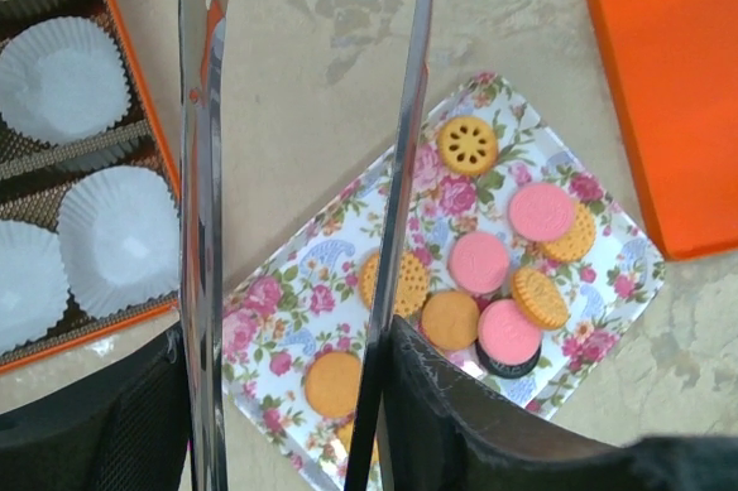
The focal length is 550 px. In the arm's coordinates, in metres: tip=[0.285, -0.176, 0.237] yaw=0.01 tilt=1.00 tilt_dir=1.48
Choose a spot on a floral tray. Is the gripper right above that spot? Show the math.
Floral tray: pixel (293, 309)
Spot straight below the gripper: (263, 324)
Error right in the image ~ 0.020 m
Error up in the image ~ 0.010 m
Image right, in the arm's axes = (cos(yaw), sin(yaw)) = (cos(0.01), sin(0.01)) = (1.000, 0.010)
Image up, in the arm's axes = (-sin(yaw), cos(yaw)) = (-0.010, 1.000)
Move = error right * image right + error up * image up = 0.020 * (1.000, 0.010) + 0.010 * (-0.010, 1.000) = (0.020, 0.010) m
Goal = tip + move = (0.285, -0.176) + (0.020, 0.010) = (0.305, -0.166) m
Distance to move = sqrt(0.020**2 + 0.010**2) = 0.022 m
Lined up (within 0.02 m)? 0.022 >= 0.02, so no
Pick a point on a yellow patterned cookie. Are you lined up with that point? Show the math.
Yellow patterned cookie: pixel (544, 307)
Spot straight below the gripper: (263, 324)
Error right in the image ~ 0.185 m
Error up in the image ~ 0.012 m
Image right, in the arm's axes = (cos(yaw), sin(yaw)) = (cos(0.01), sin(0.01)) = (1.000, 0.010)
Image up, in the arm's axes = (-sin(yaw), cos(yaw)) = (-0.010, 1.000)
Move = error right * image right + error up * image up = 0.185 * (1.000, 0.010) + 0.012 * (-0.010, 1.000) = (0.185, 0.014) m
Goal = tip + move = (0.285, -0.176) + (0.185, 0.014) = (0.470, -0.162) m
Distance to move = sqrt(0.185**2 + 0.014**2) = 0.186 m
Lined up (within 0.02 m)? 0.186 >= 0.02, so no
